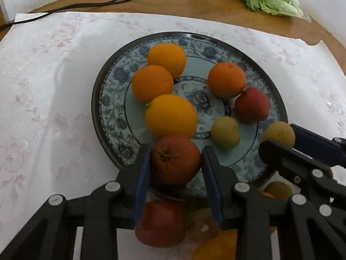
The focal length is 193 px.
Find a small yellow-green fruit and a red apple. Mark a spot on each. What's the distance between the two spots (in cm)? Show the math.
Small yellow-green fruit: pixel (225, 132), depth ≈ 13.8 cm
Red apple: pixel (251, 105), depth ≈ 14.9 cm
Gap across the image ≈ 3.3 cm
Depth gap = 14.9 − 13.8 = 1.1 cm
Straight-line distance = √(gap across the image² + depth gap²) = √(3.3² + 1.1²) = 3.5 cm
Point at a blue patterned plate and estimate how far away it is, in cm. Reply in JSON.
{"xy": [110, 106], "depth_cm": 14.7}
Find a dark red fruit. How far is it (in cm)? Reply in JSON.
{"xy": [175, 159], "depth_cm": 10.5}
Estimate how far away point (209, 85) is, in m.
0.169
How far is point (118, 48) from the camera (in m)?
0.208
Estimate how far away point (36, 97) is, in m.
0.149
